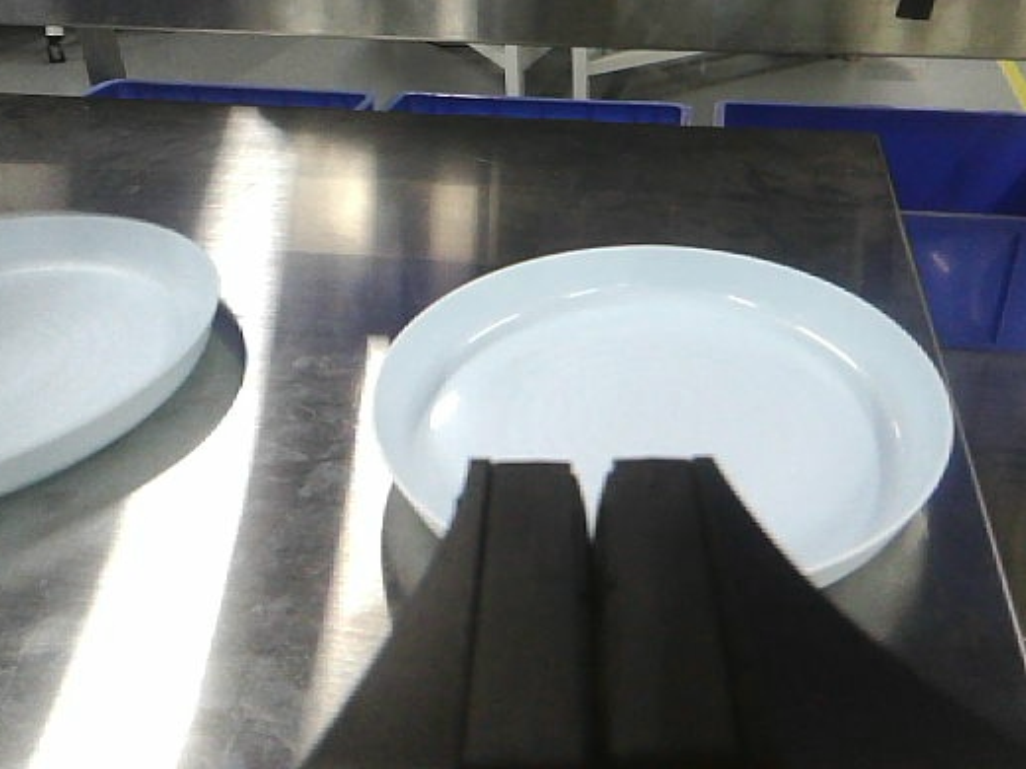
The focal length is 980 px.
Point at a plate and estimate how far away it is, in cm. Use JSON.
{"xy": [588, 359], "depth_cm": 35.9}
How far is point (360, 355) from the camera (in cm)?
36.8
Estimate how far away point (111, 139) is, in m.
0.571
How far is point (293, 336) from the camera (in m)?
0.383
